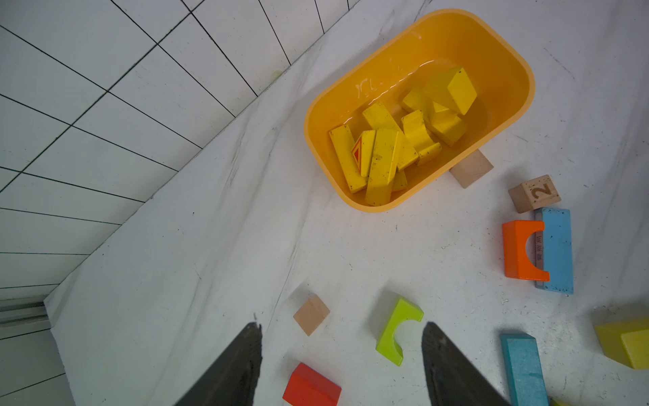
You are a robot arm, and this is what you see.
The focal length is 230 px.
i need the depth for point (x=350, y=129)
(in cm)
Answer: Approx. 33.2cm
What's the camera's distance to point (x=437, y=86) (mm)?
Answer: Approx. 265mm
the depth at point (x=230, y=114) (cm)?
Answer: Approx. 39.0cm
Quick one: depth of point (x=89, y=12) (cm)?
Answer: Approx. 21.9cm
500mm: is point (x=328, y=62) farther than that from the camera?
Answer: No
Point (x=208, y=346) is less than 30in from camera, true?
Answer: Yes
